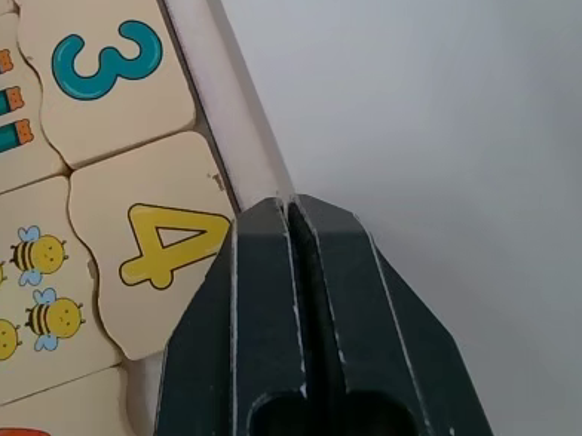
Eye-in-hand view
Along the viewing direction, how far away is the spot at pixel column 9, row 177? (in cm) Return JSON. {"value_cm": 10.1}
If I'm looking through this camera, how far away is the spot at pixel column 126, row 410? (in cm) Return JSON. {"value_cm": 9.6}
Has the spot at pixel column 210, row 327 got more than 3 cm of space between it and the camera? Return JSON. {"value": true}
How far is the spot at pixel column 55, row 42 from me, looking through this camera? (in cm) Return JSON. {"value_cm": 10.5}
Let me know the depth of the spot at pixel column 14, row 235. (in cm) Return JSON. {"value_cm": 9.9}
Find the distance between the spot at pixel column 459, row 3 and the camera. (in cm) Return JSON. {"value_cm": 11.5}
